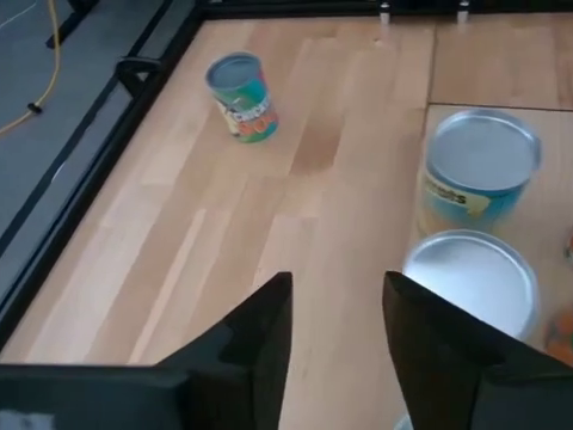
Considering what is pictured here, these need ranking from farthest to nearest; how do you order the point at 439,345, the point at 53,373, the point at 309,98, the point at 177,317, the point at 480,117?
the point at 309,98 → the point at 177,317 → the point at 480,117 → the point at 439,345 → the point at 53,373

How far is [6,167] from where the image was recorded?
2.133m

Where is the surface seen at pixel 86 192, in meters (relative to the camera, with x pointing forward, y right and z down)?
(0.494, -0.251, -0.028)

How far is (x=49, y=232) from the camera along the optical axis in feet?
1.516

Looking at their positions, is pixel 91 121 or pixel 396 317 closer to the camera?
pixel 396 317

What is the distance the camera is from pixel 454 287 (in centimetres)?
20.1

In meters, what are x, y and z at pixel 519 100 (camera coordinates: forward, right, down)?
(0.436, 0.271, -0.132)

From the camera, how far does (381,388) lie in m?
0.310

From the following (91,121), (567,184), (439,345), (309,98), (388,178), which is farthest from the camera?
(91,121)

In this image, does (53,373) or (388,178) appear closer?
(53,373)

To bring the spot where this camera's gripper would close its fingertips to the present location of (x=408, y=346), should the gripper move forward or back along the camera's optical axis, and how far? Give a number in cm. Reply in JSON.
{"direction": "back", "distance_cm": 2.5}

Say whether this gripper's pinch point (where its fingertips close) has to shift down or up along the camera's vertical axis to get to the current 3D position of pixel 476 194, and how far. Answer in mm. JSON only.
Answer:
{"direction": "up", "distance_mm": 33}

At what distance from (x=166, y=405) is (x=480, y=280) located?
201 millimetres

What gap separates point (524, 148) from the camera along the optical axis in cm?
23.9

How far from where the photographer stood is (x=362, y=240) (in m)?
0.386

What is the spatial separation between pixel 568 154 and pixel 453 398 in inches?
14.17

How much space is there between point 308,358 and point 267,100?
29.5 centimetres

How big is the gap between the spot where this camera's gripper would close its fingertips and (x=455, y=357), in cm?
4.8

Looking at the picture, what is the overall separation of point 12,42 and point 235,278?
349.2cm

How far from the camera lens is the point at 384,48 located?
1.768 ft

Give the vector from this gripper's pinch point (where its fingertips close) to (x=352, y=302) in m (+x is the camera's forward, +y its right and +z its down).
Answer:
(0.245, 0.047, 0.061)

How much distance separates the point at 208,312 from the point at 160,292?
6.1cm

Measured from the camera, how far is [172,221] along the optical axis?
45.3cm

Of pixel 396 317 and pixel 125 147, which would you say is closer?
pixel 396 317

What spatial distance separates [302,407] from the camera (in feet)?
1.034

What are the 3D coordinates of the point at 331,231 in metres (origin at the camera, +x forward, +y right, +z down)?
(0.400, 0.047, 0.017)
